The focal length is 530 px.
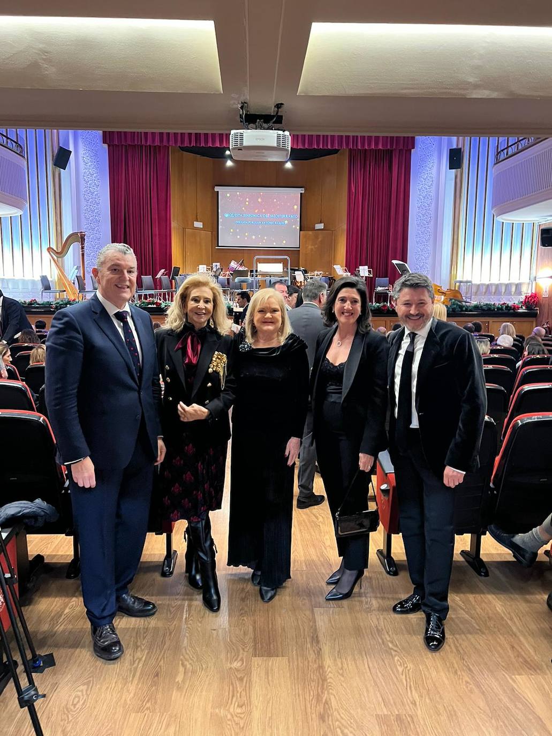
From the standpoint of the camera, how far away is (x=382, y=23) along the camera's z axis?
2.83 m

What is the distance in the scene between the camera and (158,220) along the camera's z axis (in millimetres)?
16000

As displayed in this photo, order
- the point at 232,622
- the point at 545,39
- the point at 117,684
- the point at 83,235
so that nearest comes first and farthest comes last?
the point at 117,684 < the point at 232,622 < the point at 545,39 < the point at 83,235

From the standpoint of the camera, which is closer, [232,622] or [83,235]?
[232,622]

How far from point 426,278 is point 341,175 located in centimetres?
1569

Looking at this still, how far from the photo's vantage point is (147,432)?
228 centimetres

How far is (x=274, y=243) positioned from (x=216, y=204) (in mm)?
2295

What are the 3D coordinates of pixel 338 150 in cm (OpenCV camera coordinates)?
(197, -682, 1670)

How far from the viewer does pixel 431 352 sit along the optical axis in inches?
88.6

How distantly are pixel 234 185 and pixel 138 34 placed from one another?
48.6 ft

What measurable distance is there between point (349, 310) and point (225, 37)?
1.62 metres

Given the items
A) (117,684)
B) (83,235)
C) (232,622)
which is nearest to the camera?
(117,684)

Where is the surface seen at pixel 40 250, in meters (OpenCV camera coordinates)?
(-6.05, -3.00, 13.66)

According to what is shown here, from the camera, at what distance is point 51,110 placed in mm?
3891

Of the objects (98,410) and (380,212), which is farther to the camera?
(380,212)

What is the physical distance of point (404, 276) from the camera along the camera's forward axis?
2.39 m

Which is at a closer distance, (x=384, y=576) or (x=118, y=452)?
(x=118, y=452)

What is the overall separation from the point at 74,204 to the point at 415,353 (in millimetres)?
14211

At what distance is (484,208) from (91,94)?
45.5ft

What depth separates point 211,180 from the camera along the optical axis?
17531 mm

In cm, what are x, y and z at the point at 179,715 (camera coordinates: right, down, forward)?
(-34, 122, 187)

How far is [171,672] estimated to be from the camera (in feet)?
6.83

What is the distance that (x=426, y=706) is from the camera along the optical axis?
1906 mm
